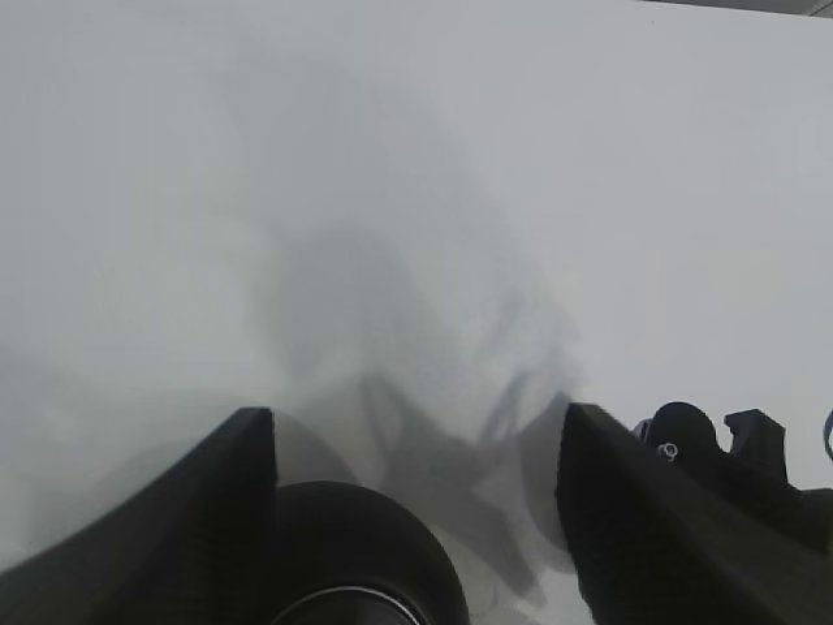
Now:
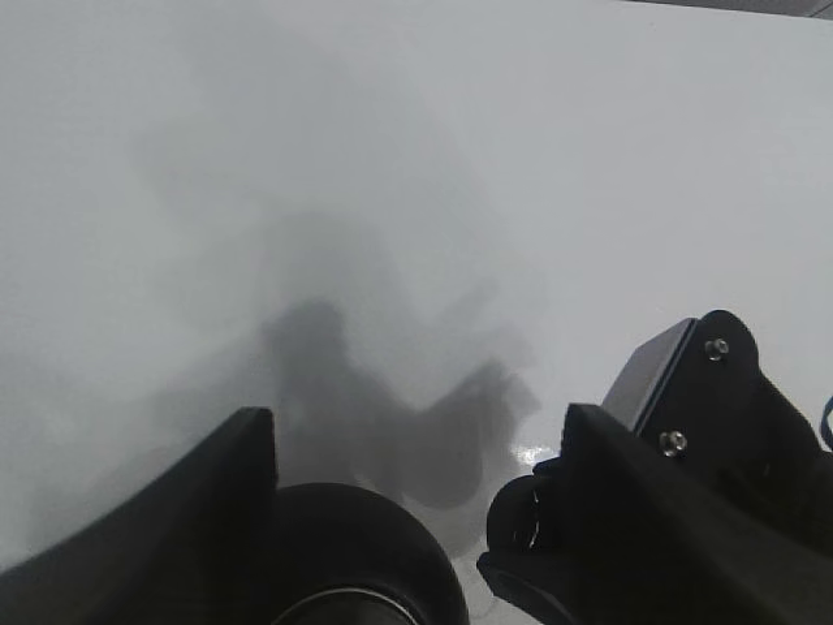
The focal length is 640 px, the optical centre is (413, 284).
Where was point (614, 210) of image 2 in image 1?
[617, 212]
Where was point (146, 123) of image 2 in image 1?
[148, 122]
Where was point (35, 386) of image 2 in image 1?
[35, 385]
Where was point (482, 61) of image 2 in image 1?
[485, 62]
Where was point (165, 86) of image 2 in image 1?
[168, 85]
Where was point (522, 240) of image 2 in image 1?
[525, 241]
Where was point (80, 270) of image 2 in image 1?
[80, 269]
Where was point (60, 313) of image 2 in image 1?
[60, 312]
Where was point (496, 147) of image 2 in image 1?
[499, 148]
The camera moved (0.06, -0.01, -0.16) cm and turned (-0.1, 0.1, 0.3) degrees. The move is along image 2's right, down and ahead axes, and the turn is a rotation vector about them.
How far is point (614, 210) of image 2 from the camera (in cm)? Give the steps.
Same point in image 1: (617, 212)
Lens distortion: small
Corrected for the turn = (617, 212) rotated by (0.1, -0.1, -0.3) degrees = (615, 210)
Disparity in x = 615 − 614 = 1 px, too small to triangulate
Depth ≈ 43.5 cm
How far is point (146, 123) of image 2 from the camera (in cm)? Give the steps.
Same point in image 1: (148, 122)
Lens distortion: small
Corrected for the turn = (148, 122) rotated by (0.1, -0.1, -0.3) degrees = (146, 122)
Disparity in y = 122 − 123 = -1 px, too small to triangulate
Depth ≈ 34.1 cm
